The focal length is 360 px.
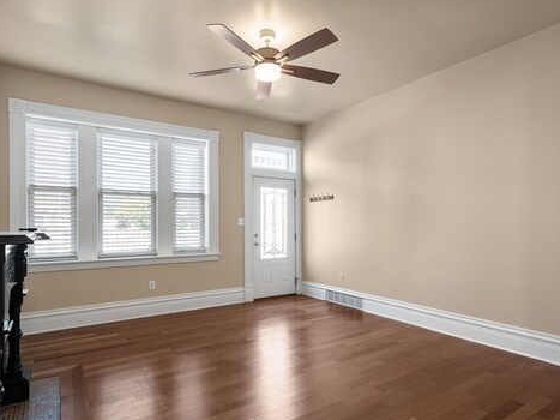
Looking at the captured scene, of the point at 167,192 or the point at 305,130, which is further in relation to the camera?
the point at 305,130

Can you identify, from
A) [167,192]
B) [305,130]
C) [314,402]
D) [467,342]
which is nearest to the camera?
[314,402]

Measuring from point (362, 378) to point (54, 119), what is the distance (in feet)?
14.5

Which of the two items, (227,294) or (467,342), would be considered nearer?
(467,342)

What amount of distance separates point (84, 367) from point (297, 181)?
4.24 meters

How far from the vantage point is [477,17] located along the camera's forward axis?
311 cm

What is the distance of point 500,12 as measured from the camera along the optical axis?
9.99 ft

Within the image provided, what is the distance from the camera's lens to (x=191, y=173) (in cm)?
537

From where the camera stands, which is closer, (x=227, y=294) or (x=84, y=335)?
(x=84, y=335)

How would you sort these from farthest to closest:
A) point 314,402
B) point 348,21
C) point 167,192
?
point 167,192 → point 348,21 → point 314,402

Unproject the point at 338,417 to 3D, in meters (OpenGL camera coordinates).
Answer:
(0.38, -1.35, -2.36)

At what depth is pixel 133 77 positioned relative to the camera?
4.36 m

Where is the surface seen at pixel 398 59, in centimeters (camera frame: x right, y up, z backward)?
(128, 163, -390)

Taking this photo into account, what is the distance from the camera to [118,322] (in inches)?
182

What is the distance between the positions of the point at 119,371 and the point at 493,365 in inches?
129

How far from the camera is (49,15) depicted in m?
3.05

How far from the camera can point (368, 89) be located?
4771mm

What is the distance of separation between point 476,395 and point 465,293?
1.49m

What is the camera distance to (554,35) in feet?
10.7

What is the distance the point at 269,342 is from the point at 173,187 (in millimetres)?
2611

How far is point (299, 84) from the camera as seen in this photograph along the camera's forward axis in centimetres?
458

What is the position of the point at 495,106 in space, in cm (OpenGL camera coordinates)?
(222, 106, -370)

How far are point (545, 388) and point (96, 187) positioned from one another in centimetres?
500
